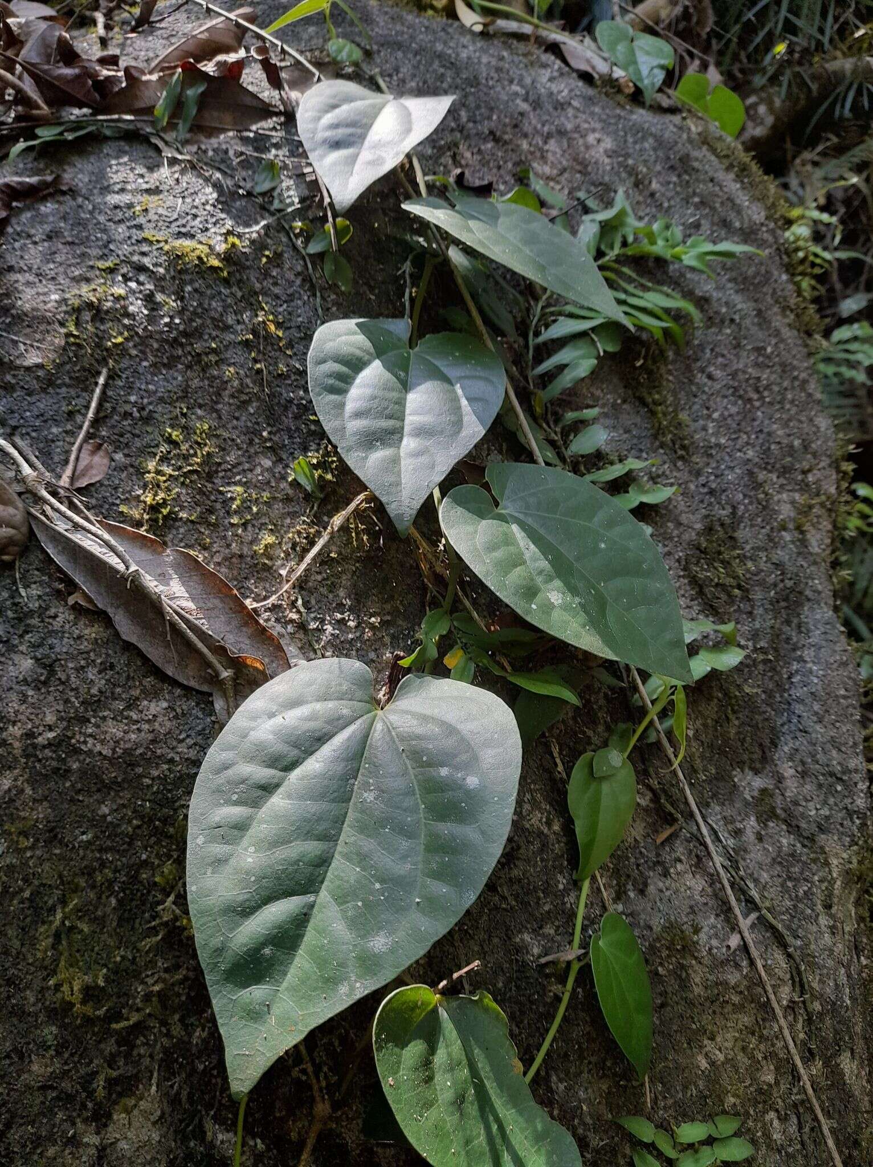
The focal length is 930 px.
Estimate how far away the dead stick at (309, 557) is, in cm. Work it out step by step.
Edges: (253, 610), (371, 493)
Real size ≈ 6.6 cm
Size in the image = √((371 − 253)² + (610 − 493)²) = 166 px
Depth = focal length × real size / size in the image = 930 × 6.6 / 166 = 37.0 cm
